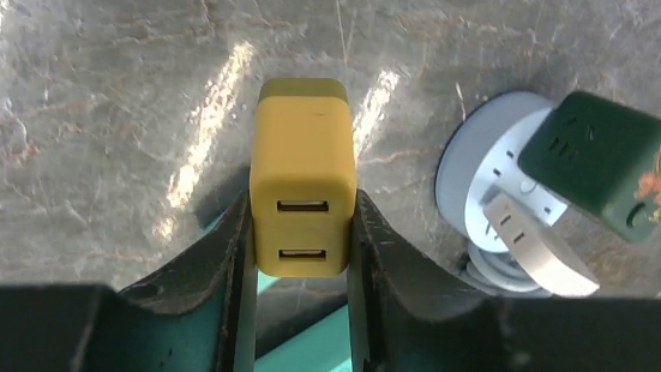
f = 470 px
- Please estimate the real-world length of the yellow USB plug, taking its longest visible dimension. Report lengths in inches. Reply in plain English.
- close to 2.2 in
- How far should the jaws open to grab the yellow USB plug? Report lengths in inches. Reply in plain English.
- My estimate is 1.0 in.
